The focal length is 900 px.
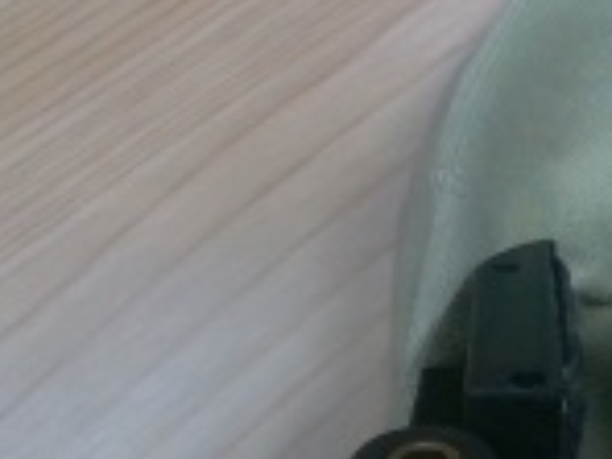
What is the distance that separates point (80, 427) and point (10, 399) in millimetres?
10

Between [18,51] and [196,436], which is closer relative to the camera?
[196,436]

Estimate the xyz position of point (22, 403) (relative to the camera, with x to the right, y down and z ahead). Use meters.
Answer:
(-0.035, 0.022, 0.123)

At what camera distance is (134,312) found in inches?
4.91

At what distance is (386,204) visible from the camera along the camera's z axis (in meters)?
0.121

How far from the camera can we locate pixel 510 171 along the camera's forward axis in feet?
0.354

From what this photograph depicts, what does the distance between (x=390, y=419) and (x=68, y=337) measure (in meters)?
0.043

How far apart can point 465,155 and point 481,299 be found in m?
0.027

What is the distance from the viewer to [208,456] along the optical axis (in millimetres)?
115

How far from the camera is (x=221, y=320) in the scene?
12.2 cm

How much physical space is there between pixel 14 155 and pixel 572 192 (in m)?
0.078

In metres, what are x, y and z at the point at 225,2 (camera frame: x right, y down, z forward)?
(-0.011, -0.033, 0.142)

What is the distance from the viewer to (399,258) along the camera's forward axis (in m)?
0.115

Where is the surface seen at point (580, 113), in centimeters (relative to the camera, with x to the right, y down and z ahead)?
(3.4, -1.5, 10.9)

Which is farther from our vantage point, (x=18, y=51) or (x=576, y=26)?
(x=18, y=51)

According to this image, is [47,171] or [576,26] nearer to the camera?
[576,26]

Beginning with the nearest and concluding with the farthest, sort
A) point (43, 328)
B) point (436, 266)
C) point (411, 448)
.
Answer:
point (411, 448) < point (436, 266) < point (43, 328)

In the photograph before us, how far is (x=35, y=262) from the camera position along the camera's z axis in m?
0.130

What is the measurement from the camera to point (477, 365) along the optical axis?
7.6 cm

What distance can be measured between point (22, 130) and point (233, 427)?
53 millimetres

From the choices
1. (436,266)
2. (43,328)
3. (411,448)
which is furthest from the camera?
(43,328)

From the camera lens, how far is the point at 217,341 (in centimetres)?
12.1

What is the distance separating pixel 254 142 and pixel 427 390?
55 millimetres
